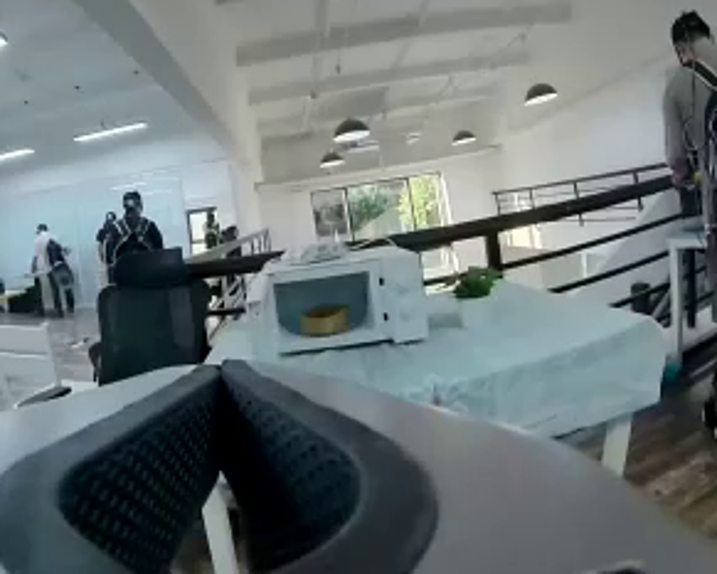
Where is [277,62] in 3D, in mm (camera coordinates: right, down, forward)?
(-1066, -3341, 4870)

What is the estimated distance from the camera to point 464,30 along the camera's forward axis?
4.92 metres

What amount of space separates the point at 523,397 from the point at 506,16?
621.2 cm

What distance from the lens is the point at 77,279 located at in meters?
4.85

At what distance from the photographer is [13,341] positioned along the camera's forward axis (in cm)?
114.7

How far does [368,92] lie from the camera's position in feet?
20.56

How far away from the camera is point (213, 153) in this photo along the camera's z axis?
17.574ft

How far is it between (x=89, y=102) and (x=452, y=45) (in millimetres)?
6188

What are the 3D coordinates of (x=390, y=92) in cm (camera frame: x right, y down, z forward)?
(74.8, -342.4, 634.2)

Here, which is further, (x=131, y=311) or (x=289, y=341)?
(x=131, y=311)

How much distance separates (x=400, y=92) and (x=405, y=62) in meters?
0.62

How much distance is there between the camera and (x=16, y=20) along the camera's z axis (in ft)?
6.53

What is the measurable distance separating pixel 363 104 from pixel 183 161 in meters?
3.39

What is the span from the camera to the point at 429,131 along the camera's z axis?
6643mm

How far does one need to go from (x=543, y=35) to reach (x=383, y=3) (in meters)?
3.48

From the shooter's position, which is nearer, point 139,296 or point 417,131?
point 139,296

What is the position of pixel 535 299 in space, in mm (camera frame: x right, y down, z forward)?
(623, 62, 1384)

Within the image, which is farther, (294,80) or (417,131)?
(417,131)

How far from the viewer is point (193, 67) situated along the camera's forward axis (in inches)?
82.45

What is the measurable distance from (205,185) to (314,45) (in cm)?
276.9

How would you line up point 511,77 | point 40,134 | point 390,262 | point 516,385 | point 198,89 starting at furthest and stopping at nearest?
1. point 511,77
2. point 40,134
3. point 198,89
4. point 390,262
5. point 516,385

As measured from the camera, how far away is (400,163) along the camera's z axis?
6.60 m

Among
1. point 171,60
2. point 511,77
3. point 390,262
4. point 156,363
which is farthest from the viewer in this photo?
point 511,77
